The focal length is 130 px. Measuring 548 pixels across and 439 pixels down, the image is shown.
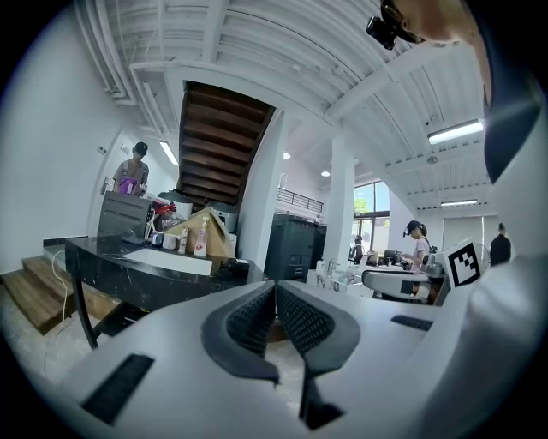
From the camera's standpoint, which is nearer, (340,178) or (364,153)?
(340,178)

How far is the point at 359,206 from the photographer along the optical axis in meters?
5.973

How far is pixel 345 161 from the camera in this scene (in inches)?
58.17

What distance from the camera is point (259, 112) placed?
1.490 meters

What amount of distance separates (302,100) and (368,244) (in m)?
6.307

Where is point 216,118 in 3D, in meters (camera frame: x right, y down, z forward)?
(-0.837, -1.450, 1.475)

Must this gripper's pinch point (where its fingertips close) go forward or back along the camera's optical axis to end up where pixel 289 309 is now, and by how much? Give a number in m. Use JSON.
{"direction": "back", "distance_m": 0.023}

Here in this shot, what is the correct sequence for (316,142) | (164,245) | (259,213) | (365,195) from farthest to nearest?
(365,195) → (316,142) → (259,213) → (164,245)

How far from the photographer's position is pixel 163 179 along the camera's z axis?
2910 millimetres

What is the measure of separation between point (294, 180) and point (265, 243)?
15.680ft

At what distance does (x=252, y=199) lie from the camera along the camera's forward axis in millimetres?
1968

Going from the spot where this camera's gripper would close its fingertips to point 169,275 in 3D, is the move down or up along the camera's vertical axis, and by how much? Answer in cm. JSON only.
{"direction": "down", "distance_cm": 15.0}

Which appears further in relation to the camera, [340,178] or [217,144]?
[217,144]

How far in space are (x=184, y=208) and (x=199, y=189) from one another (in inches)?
43.11

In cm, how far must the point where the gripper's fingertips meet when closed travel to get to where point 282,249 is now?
130.0

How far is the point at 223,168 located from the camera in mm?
2120

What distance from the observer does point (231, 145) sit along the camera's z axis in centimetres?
190.3

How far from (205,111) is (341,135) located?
1.990 m

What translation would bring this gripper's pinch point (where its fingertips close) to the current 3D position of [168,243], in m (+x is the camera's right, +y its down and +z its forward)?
(-0.678, 0.090, 0.562)

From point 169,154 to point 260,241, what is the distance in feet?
10.739

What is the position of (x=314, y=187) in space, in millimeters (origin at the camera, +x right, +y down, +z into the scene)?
(1894, -1568, 5915)

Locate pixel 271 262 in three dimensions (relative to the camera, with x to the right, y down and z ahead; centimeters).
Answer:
(-3.4, 47.8, 140.8)

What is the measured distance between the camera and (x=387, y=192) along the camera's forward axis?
4.817 metres

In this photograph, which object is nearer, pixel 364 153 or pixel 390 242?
pixel 364 153

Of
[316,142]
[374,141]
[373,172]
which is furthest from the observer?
[316,142]

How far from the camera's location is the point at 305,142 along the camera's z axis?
3.736 meters

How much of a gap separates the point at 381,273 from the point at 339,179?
5.404 ft
